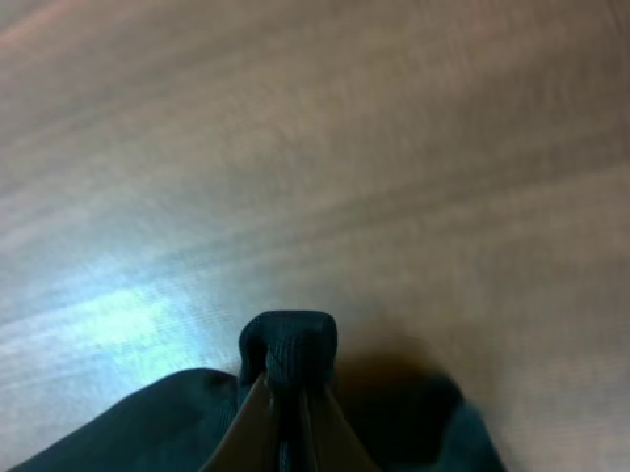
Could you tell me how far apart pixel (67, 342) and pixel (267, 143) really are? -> 18.1 cm
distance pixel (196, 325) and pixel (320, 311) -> My estimate is 7.5 cm.
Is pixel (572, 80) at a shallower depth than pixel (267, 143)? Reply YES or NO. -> YES
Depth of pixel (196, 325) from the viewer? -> Looks like 24.0 cm.
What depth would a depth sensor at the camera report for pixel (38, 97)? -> Roughly 30.0 cm.
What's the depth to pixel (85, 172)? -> Its depth is about 27.8 cm.
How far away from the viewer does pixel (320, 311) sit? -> Its depth is about 21.9 cm.
